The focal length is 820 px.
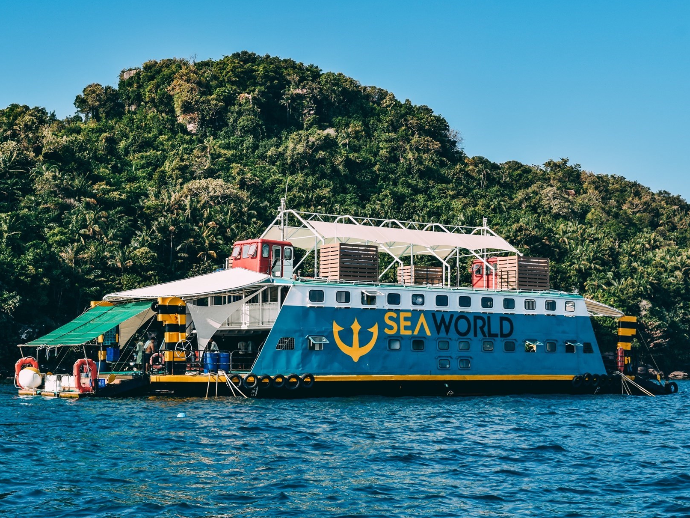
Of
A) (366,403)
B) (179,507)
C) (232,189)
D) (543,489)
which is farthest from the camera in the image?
(232,189)

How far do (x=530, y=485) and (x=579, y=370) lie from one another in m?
25.0

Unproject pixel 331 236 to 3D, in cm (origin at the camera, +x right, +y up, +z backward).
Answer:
(-67, 107, -3983)

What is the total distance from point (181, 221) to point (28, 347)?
1791cm

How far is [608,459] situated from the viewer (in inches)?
905

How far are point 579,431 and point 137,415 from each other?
1536cm

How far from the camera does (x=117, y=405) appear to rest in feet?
102

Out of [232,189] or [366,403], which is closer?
[366,403]

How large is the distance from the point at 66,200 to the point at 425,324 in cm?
4233

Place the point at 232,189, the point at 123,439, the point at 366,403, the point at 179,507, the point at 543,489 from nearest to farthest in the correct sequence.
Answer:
1. the point at 179,507
2. the point at 543,489
3. the point at 123,439
4. the point at 366,403
5. the point at 232,189

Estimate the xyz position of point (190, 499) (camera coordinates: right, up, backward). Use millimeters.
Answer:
(-3097, -4804, -16373)

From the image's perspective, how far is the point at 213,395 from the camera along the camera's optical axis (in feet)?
112

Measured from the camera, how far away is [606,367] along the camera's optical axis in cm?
4546

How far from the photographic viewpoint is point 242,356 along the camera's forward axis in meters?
38.0

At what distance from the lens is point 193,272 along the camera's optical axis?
66.3 meters

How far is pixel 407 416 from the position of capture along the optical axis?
30.6 m

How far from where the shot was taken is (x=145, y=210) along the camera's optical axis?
71.8m

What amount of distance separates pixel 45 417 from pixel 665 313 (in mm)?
66560

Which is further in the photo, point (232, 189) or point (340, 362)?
point (232, 189)

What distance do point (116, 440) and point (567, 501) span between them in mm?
12421

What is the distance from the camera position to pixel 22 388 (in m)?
34.9

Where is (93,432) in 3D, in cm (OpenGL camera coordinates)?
(-748, -515, -2432)

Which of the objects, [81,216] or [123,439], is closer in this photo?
[123,439]
